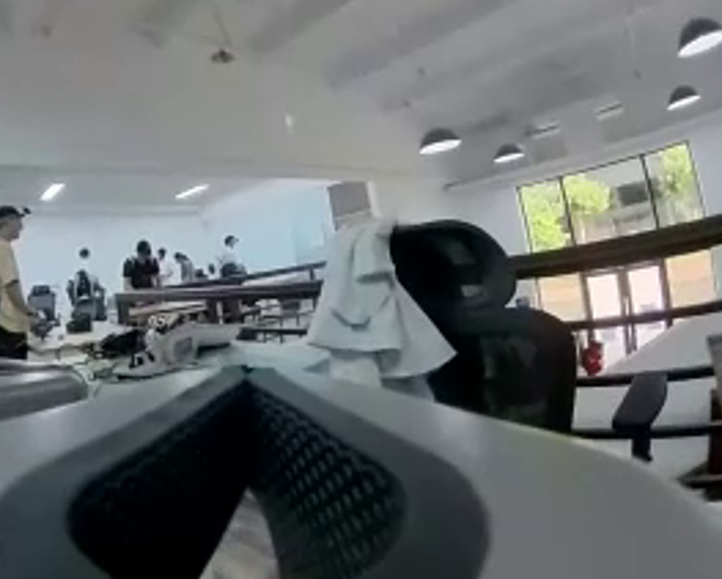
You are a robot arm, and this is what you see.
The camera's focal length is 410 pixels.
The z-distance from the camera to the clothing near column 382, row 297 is 0.72 m.
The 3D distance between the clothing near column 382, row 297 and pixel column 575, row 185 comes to 8.24 m.
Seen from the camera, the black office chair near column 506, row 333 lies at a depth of 0.71 m.
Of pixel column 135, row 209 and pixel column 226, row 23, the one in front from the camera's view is pixel column 226, row 23.
